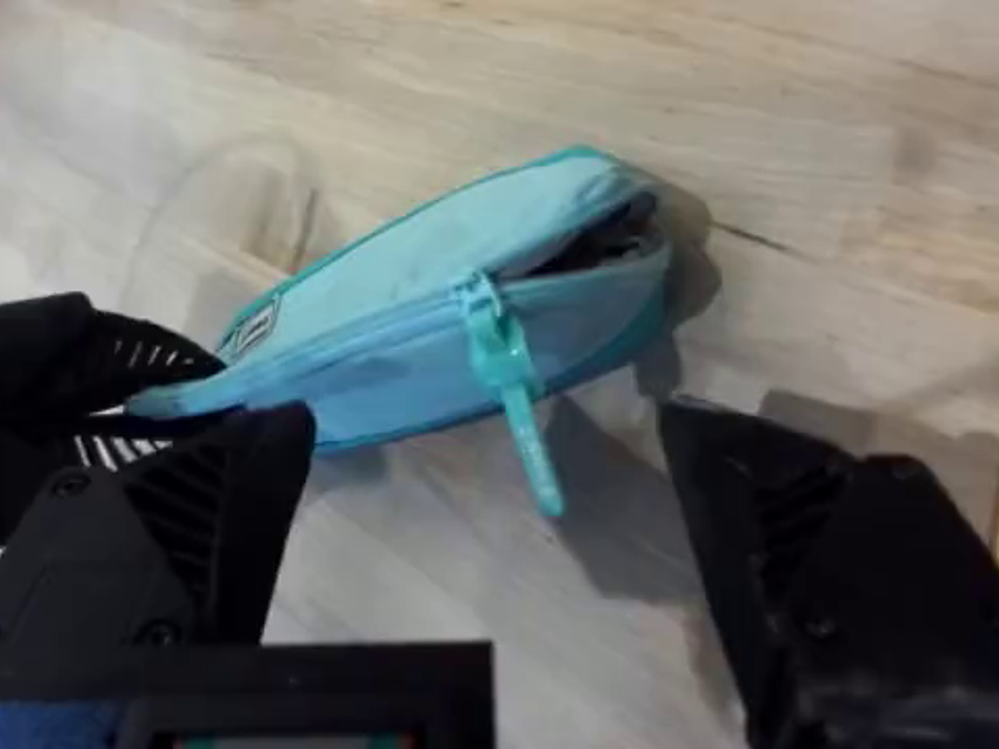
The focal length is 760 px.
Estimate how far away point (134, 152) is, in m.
0.475
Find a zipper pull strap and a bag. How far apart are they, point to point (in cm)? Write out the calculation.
Zipper pull strap: at (498, 342), depth ≈ 21.0 cm
Bag: at (488, 300), depth ≈ 21.0 cm
Gap in the image plane ≈ 1.2 cm
Depth gap = 21.0 - 21.0 = 0.0 cm
Distance = √(gap in the image plane² + depth gap²) = √(1.2² + 0.0²) = 1.2 cm
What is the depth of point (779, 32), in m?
0.264
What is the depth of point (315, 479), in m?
0.376
